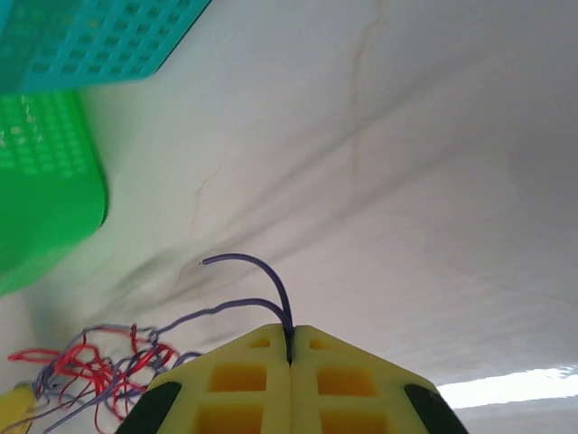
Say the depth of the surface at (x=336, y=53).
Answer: 155 mm
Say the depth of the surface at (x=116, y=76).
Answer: 200 mm
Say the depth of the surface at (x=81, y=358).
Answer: 337 mm
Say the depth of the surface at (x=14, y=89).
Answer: 162 mm
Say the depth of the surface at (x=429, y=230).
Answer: 141 mm
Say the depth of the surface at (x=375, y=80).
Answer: 147 mm
